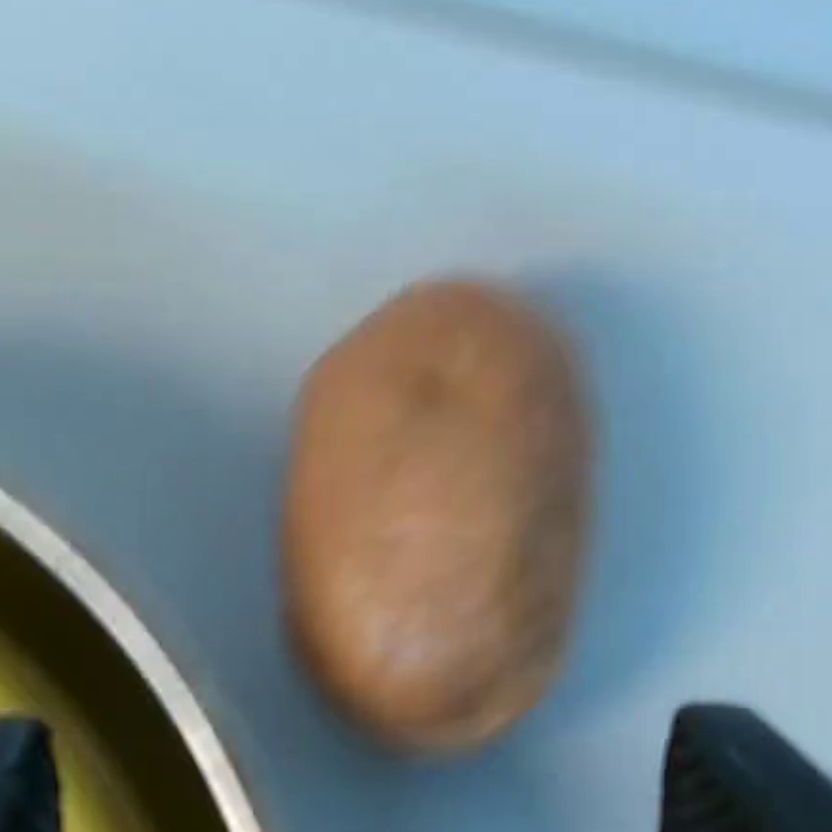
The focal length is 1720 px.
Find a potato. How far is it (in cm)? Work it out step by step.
Position in the image: (442, 421)
Endpoints: (412, 751), (460, 278)
Apparent size = √((460 - 412)² + (751 - 278)²) = 475 px
Actual size ≈ 10.1 cm
Distance from the camera = focal length · actual size / apparent size = 1720 · 10.1 / 475 = 36.6 cm
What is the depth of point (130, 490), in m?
0.40
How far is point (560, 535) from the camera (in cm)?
35.0
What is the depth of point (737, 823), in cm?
10.1
